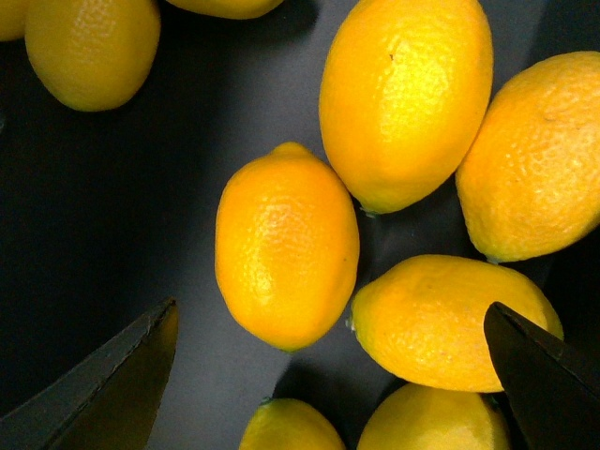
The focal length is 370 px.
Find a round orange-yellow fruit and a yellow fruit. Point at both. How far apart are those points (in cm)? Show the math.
Round orange-yellow fruit: at (286, 241), depth ≈ 13.3 cm
Yellow fruit: at (407, 82), depth ≈ 11.7 cm
Difference in the image plane ≈ 6.4 cm
Depth difference = 13.3 - 11.7 = 1.6 cm
Straight-line distance = sqrt(difference in the image plane^2 + depth difference^2) = sqrt(6.4^2 + 1.6^2) = 6.6 cm
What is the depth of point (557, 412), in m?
0.076
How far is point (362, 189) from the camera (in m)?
0.140
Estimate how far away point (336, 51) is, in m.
0.131
